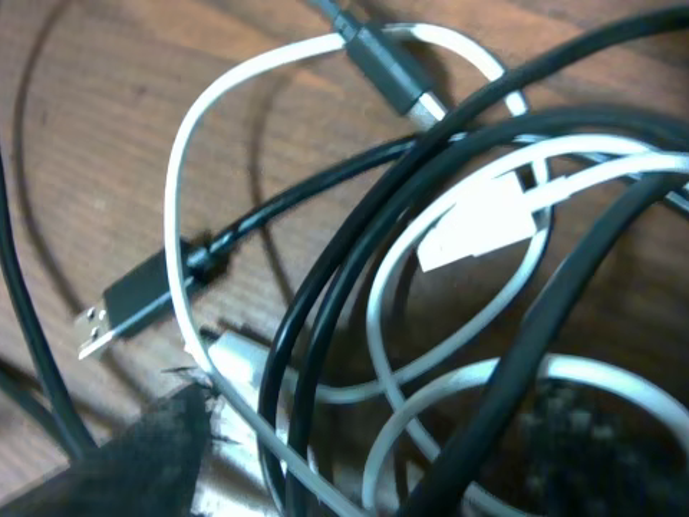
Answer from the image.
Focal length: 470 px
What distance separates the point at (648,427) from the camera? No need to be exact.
I'd say 9 centimetres.
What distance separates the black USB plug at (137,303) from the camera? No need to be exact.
I'd say 13 centimetres.
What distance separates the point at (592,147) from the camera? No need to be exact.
I'd say 9 centimetres.
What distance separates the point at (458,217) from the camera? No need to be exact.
I'd say 10 centimetres.
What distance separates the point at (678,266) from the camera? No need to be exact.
I'd say 9 centimetres.
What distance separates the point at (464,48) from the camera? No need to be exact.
I'd say 11 centimetres.
